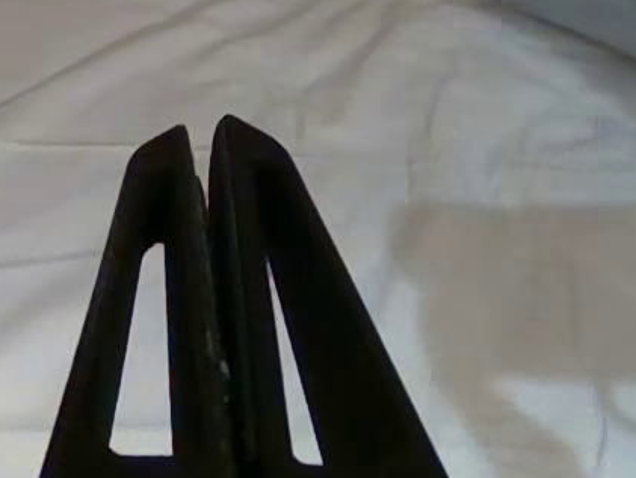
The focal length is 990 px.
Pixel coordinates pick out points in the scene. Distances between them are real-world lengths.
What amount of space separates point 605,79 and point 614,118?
3.5 cm

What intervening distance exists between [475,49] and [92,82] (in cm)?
22.0

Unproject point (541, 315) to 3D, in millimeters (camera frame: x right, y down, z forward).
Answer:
(94, 33, 459)

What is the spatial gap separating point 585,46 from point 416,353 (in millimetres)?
255

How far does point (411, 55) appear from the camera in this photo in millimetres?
573

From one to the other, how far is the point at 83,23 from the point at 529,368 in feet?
1.027

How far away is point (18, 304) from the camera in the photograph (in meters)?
0.425

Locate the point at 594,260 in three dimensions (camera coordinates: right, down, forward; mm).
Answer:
(122, 9, 481)

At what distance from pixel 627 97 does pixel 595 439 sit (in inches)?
8.48

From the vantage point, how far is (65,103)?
0.511 m

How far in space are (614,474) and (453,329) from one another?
0.274 ft

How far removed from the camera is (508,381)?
43.9cm

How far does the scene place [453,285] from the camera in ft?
1.513

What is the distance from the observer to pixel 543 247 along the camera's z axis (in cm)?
48.3

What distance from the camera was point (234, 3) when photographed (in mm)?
590

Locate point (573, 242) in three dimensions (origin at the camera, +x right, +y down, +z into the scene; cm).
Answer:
(11.4, 0.1, 48.6)

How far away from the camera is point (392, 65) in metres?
0.564

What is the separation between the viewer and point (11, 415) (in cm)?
40.6
